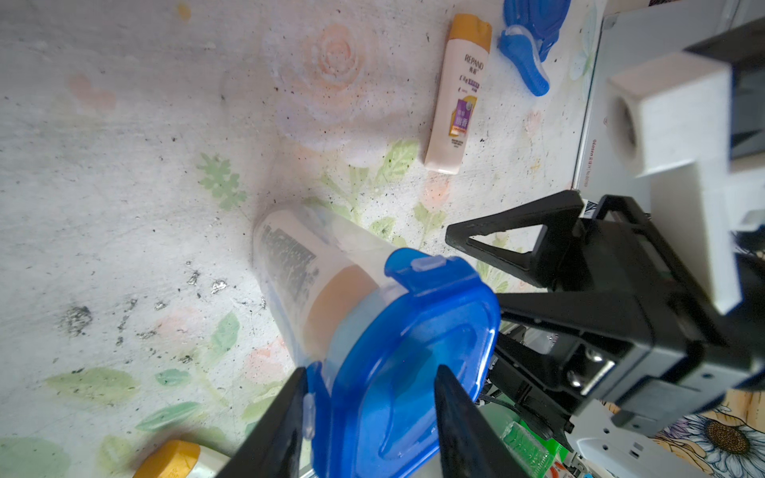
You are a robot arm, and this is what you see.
What is the distance that the fingertips are from the white orange-capped bottle located at 468,45 in mm? Digits only.
Answer: 244
How far is the blue lid located at 375,437 from where the fingertips are in mm? Digits only.
Answer: 15
